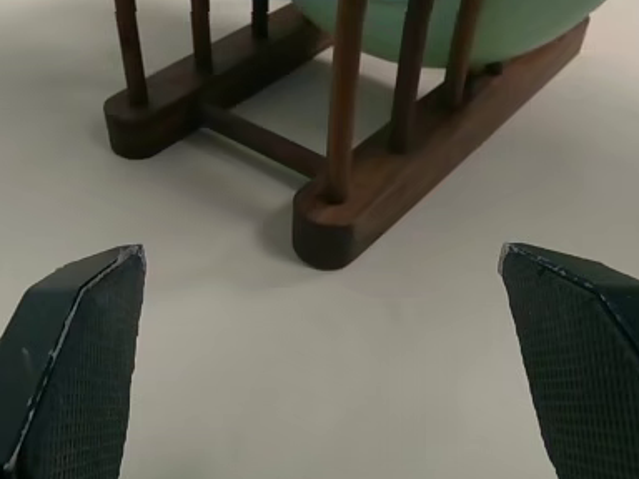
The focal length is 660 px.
Distance of the spot at pixel <403, 135> from the lens? (in metres) Number only.
0.238
Find the depth of the spot at pixel <486, 52>. (in metres) Number only.
0.266
Seen from the camera, which is farther off, the spot at pixel <485, 128> or the spot at pixel <385, 303>?
spot at pixel <485, 128>
how far is the spot at pixel <385, 303> from the spot at pixel <333, 285> in real life
(in metres) Number only.
0.018
Figure out the depth difference between the spot at pixel <446, 140> and the closer spot at pixel <333, 285>
(in metres) Number only.
0.037
dist the spot at pixel <303, 198> to the spot at pixel <446, 140>? (in metres) Number only.
0.067
Guess how far the spot at pixel <303, 198> is from the lens. (in metres) Number only.
0.224
